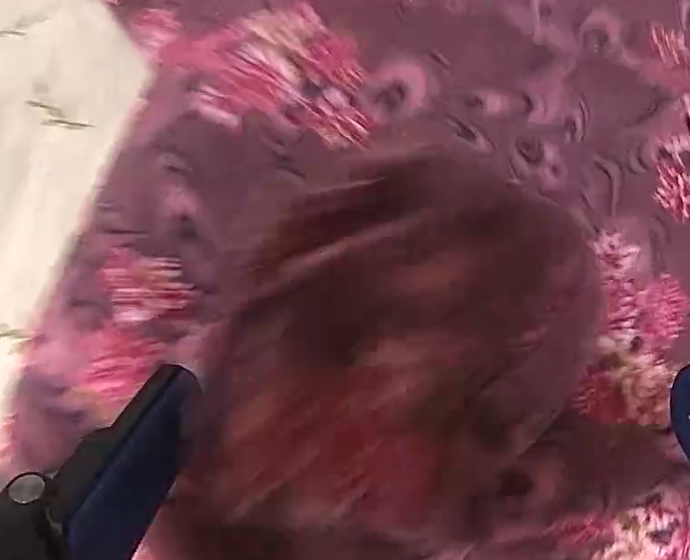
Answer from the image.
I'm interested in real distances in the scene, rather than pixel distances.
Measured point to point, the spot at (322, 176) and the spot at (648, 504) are 149 millimetres apart.
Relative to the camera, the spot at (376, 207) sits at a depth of 162 millimetres.
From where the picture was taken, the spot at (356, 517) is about 138 millimetres away.
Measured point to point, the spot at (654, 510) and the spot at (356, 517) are 98 millimetres apart.
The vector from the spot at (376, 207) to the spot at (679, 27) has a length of 186 millimetres.
